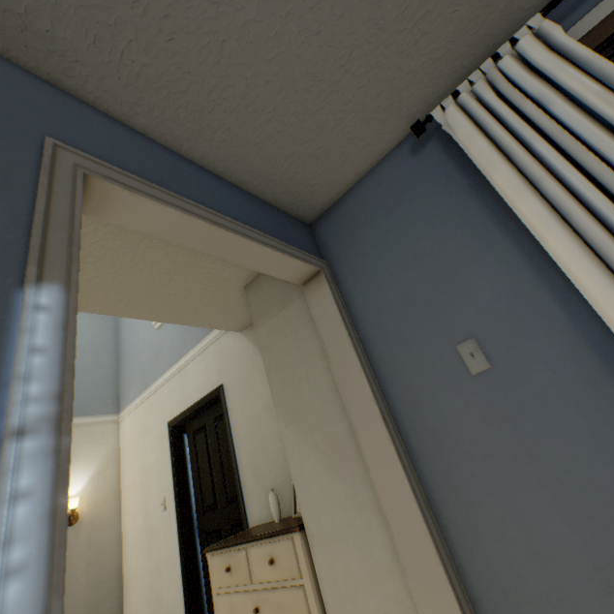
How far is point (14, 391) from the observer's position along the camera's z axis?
1.75 feet

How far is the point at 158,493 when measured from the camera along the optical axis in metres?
3.44

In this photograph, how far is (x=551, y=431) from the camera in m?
1.04

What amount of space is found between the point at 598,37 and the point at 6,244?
6.48ft

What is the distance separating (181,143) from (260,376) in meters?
1.87

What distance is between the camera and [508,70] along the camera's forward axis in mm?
1154

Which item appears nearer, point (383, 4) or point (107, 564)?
point (383, 4)

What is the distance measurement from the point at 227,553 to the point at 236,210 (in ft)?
6.72

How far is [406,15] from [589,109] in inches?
28.4

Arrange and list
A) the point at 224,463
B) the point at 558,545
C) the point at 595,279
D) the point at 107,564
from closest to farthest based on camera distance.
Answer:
1. the point at 595,279
2. the point at 558,545
3. the point at 224,463
4. the point at 107,564

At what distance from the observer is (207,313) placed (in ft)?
8.14

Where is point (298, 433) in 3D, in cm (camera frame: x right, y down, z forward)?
(-5, 71, 175)

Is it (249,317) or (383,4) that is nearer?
(383,4)

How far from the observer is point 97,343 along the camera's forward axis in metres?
4.82

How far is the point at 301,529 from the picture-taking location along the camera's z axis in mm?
1609

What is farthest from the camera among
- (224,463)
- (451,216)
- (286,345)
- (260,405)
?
(224,463)

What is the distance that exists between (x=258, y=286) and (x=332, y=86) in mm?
1289

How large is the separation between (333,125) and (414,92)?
398mm

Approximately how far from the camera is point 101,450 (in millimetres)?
4132

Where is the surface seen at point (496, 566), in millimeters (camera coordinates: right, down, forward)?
(659, 903, 1078)

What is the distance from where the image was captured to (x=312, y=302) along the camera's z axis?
5.59 ft

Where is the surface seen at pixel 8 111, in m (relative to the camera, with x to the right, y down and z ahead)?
(-0.81, -0.53, 0.84)

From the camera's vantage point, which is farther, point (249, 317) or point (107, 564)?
point (107, 564)
